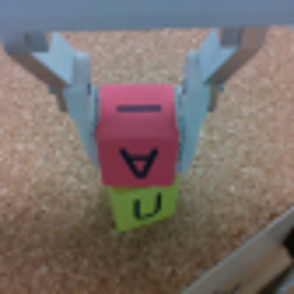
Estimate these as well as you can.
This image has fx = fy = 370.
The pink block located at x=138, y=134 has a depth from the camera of 16.0 centimeters.
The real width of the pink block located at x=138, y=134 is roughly 3.5 centimeters.
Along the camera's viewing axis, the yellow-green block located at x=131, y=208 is 18.8 centimeters out.
